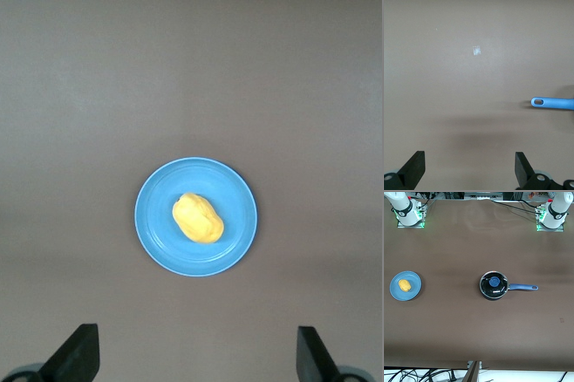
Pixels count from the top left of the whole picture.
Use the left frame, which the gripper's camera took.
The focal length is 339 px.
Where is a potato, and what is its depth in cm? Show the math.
Location: (198, 219)
Edges: (181, 197), (214, 242)
Apparent size = √((214 - 181)² + (242 - 197)²) = 56 px
Actual size ≈ 8.8 cm
Depth = focal length · actual size / apparent size = 339 · 8.8 / 56 = 53.3 cm
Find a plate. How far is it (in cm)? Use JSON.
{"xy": [152, 229], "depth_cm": 56.8}
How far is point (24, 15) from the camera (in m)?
0.520
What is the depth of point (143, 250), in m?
0.586
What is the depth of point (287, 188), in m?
0.556
